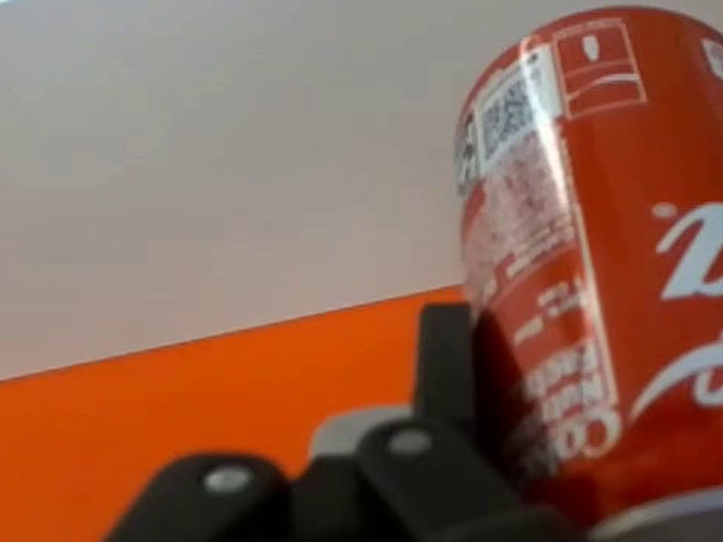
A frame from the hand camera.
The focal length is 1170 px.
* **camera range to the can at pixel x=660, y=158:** 0.16m.
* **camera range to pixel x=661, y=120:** 0.16m.
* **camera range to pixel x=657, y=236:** 0.14m.
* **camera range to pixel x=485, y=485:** 0.11m.
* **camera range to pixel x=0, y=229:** 0.37m.
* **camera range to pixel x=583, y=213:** 0.15m.
